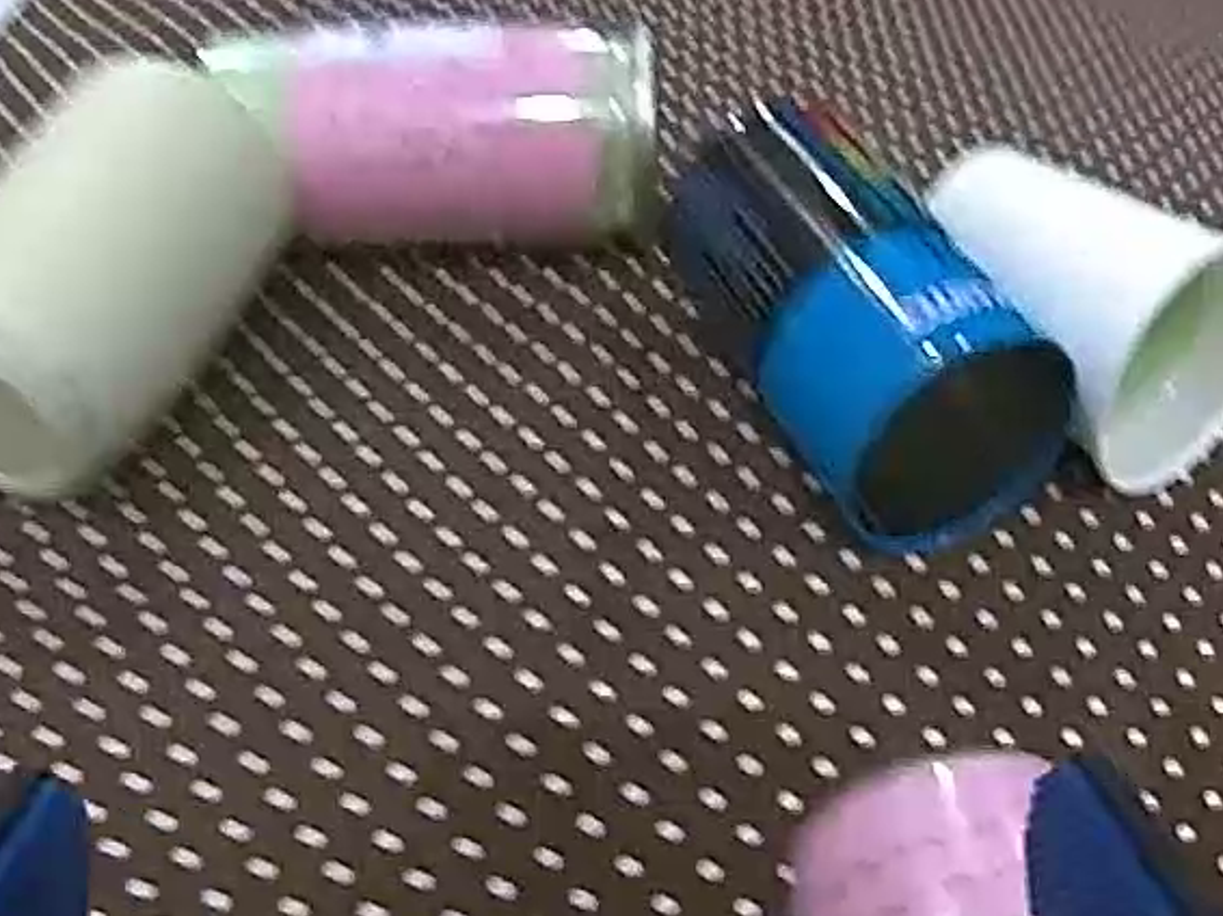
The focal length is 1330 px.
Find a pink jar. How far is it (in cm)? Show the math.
Pixel: (452, 130)
Edges: (277, 133), (649, 133)
Apparent span = 649 − 277 = 372 px
True span ≈ 10.4 cm
Depth = focal length × true span / apparent span = 1330 × 10.4 / 372 = 37.2 cm
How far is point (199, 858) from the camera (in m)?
0.258
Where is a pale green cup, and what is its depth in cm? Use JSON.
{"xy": [87, 305], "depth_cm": 30.2}
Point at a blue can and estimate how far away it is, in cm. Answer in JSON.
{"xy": [876, 335], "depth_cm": 28.8}
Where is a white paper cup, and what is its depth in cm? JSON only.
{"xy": [1124, 305], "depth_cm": 29.5}
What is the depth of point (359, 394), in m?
0.361
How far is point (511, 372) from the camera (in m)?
0.365
